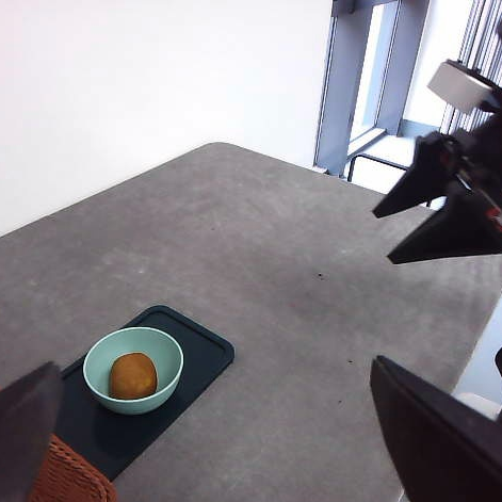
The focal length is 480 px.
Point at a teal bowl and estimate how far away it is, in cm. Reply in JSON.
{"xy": [159, 345], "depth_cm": 63.8}
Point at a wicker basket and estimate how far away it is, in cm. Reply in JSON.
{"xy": [68, 484], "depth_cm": 48.0}
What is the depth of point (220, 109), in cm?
129.9
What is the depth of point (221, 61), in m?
1.227
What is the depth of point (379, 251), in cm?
90.3
